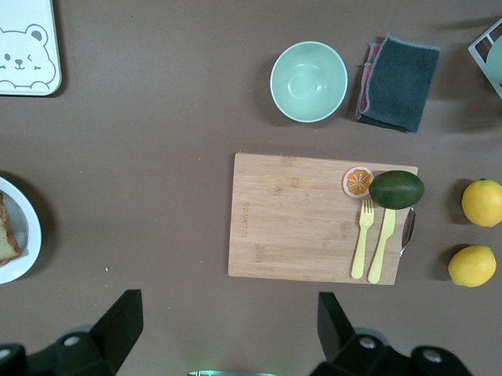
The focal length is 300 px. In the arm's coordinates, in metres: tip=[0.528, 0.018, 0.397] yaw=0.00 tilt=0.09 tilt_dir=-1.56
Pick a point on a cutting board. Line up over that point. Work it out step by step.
Cutting board: at (295, 221)
Spot straight below the gripper: (244, 178)
Error right in the image ≈ 0.092 m
Error up in the image ≈ -0.082 m
Image right, in the arm's axes = (cos(yaw), sin(yaw)) = (cos(0.00), sin(0.00)) = (1.000, 0.000)
Image up, in the arm's axes = (-sin(yaw), cos(yaw)) = (0.000, 1.000)
Move = error right * image right + error up * image up = 0.092 * (1.000, 0.000) + (-0.082) * (0.000, 1.000) = (0.092, -0.082) m
New position = tip + move = (0.528, 0.018) + (0.092, -0.082) = (0.620, -0.064) m
Length of the move = sqrt(0.092^2 + (-0.082)^2) = 0.123 m
Lined up already (within 0.02 m)? 0.123 >= 0.02, so no
